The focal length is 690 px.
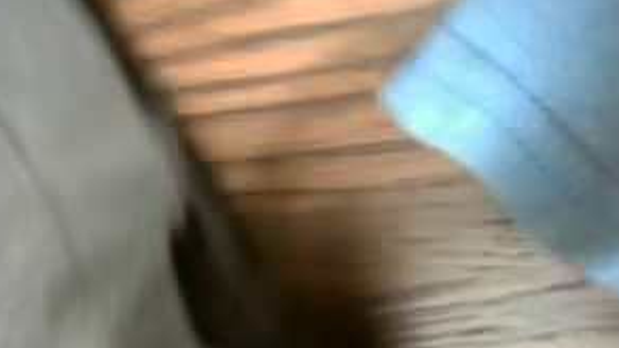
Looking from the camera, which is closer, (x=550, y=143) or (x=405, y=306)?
(x=550, y=143)

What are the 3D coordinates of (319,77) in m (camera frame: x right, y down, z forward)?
(0.001, -0.017, 0.125)

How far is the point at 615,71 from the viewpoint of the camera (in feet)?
0.352

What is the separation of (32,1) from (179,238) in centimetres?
5.7

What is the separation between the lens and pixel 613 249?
0.117 m

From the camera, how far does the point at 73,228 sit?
0.490 ft

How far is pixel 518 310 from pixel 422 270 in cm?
1.9

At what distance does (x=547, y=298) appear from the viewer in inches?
4.99

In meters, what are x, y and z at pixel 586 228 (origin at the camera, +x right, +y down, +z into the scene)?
(0.045, 0.009, 0.117)

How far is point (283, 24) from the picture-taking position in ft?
0.407

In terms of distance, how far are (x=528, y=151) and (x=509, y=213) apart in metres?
0.013

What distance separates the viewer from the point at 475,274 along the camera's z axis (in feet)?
0.426

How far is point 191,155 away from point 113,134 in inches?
0.69

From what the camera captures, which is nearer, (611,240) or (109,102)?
(611,240)

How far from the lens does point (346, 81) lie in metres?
0.124

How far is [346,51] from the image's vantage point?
12.2cm

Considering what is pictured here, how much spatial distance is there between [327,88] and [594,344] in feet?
0.219

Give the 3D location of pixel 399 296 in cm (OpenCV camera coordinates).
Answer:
(1.7, 2.4, 13.7)

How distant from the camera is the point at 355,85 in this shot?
0.407ft

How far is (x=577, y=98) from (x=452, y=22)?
2.2cm
